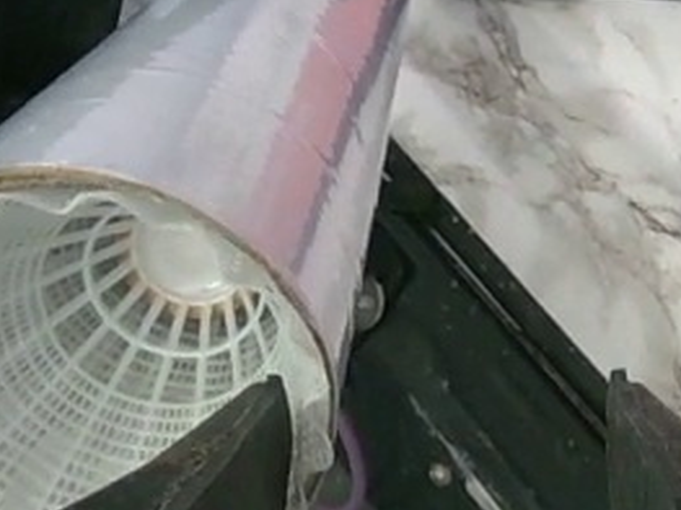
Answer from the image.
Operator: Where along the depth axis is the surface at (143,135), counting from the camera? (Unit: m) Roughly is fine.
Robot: 0.15 meters.
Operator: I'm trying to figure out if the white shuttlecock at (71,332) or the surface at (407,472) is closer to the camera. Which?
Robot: The white shuttlecock at (71,332).
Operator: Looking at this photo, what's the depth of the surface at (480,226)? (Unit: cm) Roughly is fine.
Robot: 50 centimeters.
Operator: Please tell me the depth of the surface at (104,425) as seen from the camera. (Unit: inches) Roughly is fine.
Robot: 7 inches.
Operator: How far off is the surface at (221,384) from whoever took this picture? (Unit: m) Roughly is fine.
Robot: 0.18 meters.
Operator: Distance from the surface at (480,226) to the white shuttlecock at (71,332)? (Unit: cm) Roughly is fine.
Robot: 35 centimeters.
